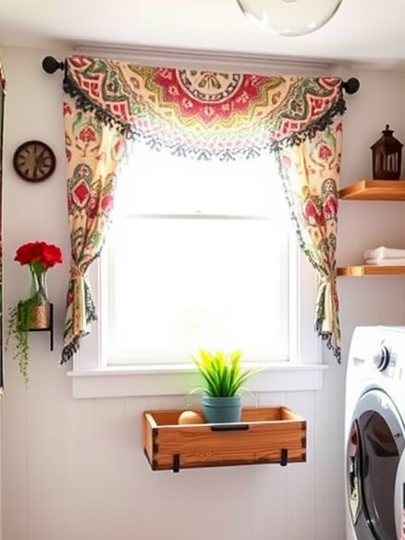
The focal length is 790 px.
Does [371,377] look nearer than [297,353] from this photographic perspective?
Yes

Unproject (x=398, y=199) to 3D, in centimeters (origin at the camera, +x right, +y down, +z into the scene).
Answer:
(80, -29, 320)

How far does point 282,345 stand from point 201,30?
4.07ft

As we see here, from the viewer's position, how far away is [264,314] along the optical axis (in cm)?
321

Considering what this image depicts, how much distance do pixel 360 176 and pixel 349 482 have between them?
1232mm

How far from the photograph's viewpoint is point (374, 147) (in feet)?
10.3

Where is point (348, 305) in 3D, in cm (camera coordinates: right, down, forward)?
(59, 14, 319)

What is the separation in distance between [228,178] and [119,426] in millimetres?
1058

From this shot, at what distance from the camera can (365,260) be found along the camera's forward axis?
318cm

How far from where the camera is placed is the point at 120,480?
2.98m

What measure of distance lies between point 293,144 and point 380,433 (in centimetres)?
117

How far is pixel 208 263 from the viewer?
125 inches

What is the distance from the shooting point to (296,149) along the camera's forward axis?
10.1 feet

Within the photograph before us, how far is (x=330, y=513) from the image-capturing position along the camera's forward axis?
3135 mm

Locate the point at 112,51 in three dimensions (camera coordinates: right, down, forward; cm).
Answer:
(-33, -80, 302)

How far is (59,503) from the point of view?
9.61 ft

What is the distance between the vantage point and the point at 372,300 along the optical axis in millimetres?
3217

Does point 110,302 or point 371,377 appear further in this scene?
point 110,302

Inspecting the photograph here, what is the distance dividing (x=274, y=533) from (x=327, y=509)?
9.6 inches

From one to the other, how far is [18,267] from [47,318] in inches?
9.7

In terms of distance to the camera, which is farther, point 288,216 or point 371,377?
point 288,216
